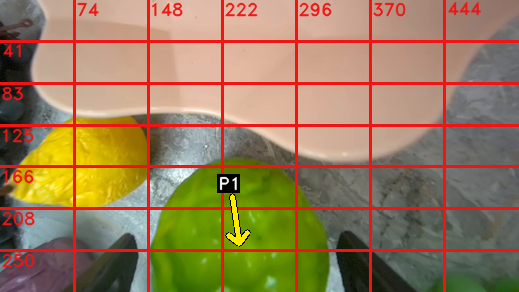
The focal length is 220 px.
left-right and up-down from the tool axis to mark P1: 0.2 cm right, 2.5 cm up
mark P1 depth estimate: 6.8 cm
